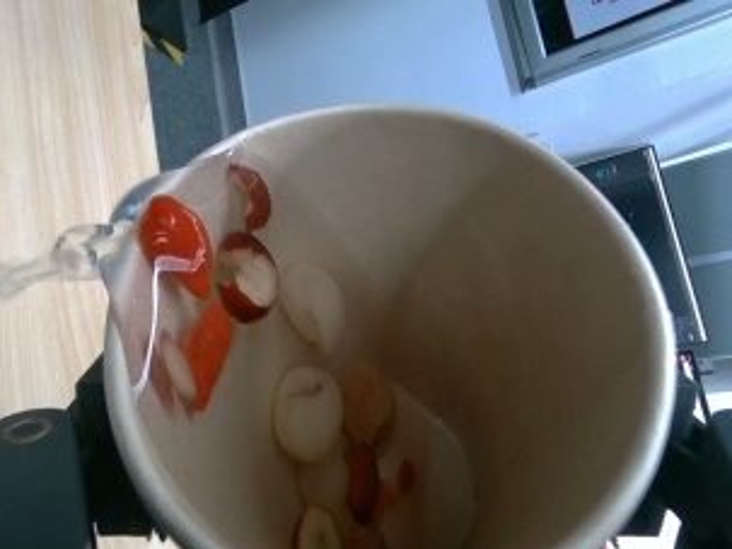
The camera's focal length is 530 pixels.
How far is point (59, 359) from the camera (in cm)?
38.2
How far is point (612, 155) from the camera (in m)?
1.585
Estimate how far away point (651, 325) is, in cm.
7.1
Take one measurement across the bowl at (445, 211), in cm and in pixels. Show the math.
Actual span ≈ 7.5 cm
Edges: (107, 341), (670, 341)
Apparent span = 670 - 107 = 563 px
